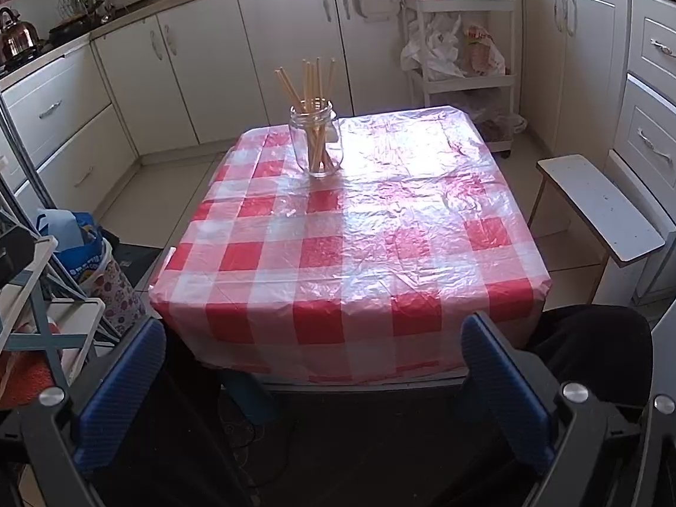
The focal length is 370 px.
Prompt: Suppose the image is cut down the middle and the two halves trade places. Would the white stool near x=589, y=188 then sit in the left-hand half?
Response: yes

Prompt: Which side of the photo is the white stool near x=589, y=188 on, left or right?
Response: right

